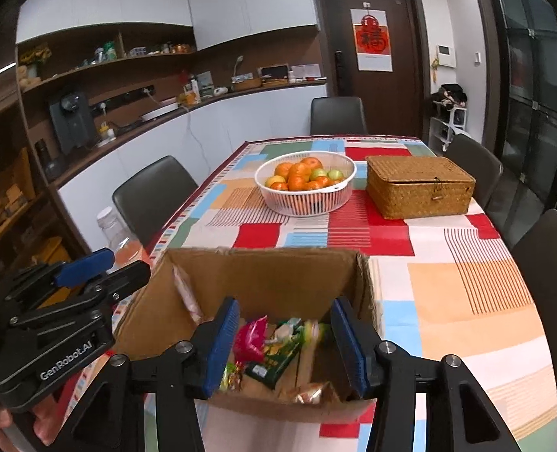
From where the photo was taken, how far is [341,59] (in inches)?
69.57

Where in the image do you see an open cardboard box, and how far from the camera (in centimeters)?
(266,274), 25.8 centimeters

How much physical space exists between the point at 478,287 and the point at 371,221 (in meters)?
0.272

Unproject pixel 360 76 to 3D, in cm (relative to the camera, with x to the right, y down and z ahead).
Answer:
(76.6, -145.1, 182.6)

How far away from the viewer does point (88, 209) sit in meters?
0.768

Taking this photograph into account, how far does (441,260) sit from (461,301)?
9.6 centimetres

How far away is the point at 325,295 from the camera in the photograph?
0.860ft

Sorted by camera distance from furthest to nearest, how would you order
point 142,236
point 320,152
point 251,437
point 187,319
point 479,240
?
point 142,236 → point 320,152 → point 479,240 → point 187,319 → point 251,437

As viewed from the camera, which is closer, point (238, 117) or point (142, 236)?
point (142, 236)

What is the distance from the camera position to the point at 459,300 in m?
0.287

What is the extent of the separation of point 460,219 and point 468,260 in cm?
14.2

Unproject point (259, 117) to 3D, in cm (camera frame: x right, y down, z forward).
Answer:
(-16.2, -92.8, 186.2)

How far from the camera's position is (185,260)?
0.898 feet

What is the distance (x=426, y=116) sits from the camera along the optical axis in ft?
5.686

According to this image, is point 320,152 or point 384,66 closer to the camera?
point 320,152

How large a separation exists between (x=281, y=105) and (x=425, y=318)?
6.152 feet

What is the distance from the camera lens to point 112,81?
1.100 metres

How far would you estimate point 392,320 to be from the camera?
29.7 cm

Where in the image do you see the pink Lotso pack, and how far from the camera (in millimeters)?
(185, 295), 285 millimeters

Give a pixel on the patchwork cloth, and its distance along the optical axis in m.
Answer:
(454, 281), 0.318 m
